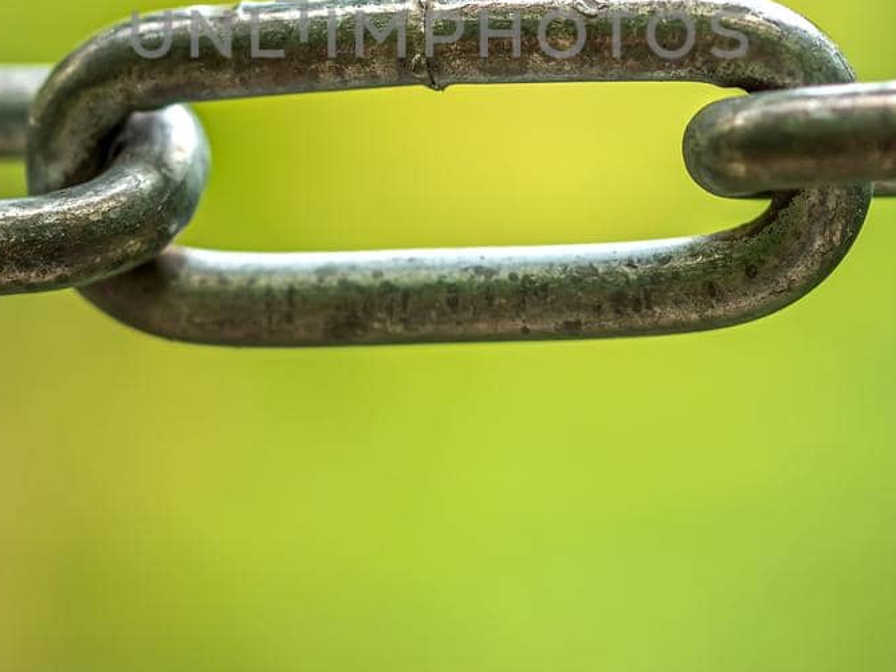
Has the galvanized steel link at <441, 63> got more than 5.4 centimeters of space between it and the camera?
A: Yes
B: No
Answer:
A
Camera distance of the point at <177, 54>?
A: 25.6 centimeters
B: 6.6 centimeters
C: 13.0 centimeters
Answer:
C
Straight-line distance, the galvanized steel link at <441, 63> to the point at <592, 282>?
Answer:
1.5 centimeters
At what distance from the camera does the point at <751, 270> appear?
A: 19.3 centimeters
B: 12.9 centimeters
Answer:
B
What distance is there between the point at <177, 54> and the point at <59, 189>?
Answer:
1.2 centimeters
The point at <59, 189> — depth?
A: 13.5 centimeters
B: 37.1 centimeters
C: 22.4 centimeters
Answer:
A
